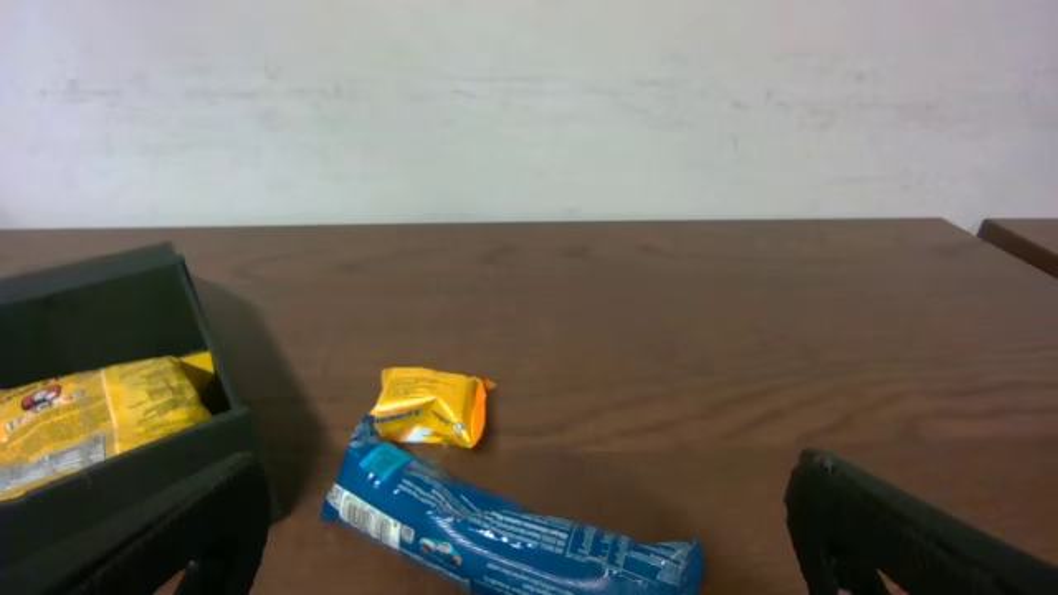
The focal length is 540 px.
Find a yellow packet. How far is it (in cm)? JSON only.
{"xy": [427, 412], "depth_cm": 30.8}
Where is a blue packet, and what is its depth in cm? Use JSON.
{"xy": [505, 551], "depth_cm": 22.2}
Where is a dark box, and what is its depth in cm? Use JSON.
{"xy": [96, 313], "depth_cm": 32.8}
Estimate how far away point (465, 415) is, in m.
0.307
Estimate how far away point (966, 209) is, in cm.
62.8
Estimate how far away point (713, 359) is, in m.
0.393
